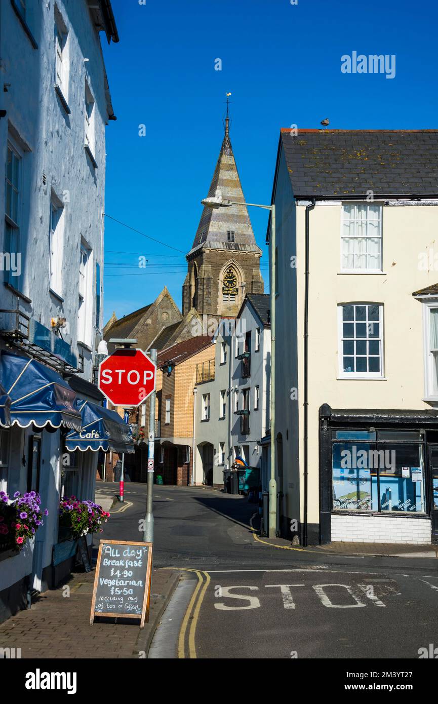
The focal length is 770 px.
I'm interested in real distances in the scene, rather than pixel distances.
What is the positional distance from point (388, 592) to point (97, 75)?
11964 millimetres

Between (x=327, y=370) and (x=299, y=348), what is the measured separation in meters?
1.04

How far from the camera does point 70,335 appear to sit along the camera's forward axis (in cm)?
1395

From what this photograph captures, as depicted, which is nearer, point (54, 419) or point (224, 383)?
point (54, 419)

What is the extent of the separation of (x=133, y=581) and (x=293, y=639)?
2.14 meters

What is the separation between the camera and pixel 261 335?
4041 cm

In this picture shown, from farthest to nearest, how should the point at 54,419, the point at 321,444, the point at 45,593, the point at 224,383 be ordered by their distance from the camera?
the point at 224,383 > the point at 321,444 > the point at 45,593 > the point at 54,419

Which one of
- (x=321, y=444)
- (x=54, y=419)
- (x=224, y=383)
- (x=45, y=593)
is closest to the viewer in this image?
(x=54, y=419)

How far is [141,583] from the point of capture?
32.0ft

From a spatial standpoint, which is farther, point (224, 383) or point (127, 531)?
point (224, 383)

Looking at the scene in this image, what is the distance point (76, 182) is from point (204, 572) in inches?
317

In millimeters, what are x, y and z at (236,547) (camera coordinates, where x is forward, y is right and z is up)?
(19703, 441, -5008)

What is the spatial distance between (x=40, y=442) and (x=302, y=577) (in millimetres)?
5927

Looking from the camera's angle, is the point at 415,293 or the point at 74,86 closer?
the point at 74,86

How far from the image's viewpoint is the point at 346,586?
1338 cm

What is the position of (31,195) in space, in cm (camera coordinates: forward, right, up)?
(1079, -263, 220)

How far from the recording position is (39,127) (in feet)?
36.7

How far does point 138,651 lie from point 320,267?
49.4ft

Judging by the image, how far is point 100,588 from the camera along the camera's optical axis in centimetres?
975

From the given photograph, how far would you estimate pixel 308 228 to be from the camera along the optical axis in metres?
21.9

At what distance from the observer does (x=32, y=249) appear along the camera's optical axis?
10922 mm

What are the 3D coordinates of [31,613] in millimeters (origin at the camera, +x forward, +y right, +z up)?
(10250, -2501, -3475)
